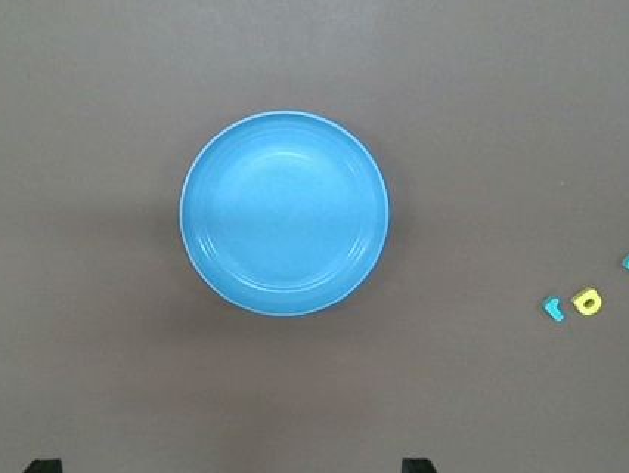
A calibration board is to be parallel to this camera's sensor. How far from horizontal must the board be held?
14°.
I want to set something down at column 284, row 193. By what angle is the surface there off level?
0°.
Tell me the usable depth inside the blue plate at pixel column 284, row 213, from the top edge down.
0.018 m.
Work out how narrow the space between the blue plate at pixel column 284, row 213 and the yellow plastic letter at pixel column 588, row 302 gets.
0.214 m.
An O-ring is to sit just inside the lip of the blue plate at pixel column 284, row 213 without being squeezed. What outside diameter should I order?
0.185 m.
